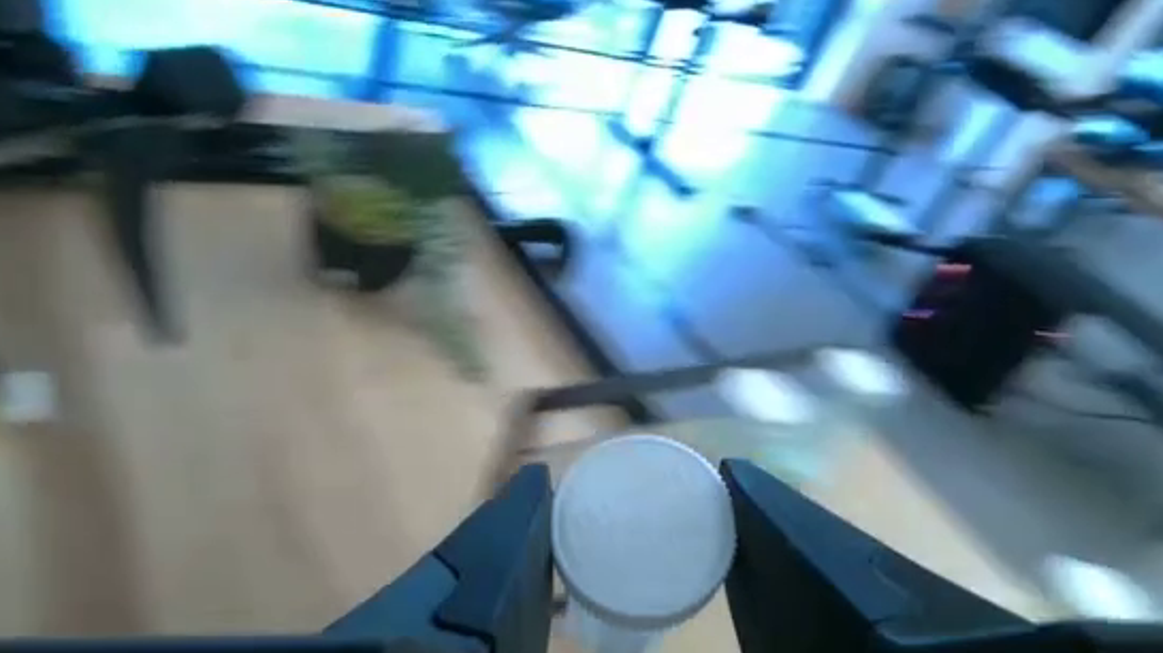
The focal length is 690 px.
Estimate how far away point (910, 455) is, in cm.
224.6
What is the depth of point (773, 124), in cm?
450.5
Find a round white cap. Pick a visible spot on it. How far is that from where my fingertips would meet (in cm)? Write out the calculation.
Where the fingertips would meet: at (642, 490), depth ≈ 10.9 cm
Round white cap: at (643, 532), depth ≈ 9.6 cm
Ahead = object depth - fingertip depth = 9.6 - 10.9 = -1.3 cm
Right of the fingertips ≈ -0.1 cm
Down from the fingertips ≈ 0.4 cm
Total distance = √(ahead² + right² + down²) = √((-1.3)² + (-0.1)² + 0.4²) = 1.4 cm
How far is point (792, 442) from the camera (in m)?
0.292
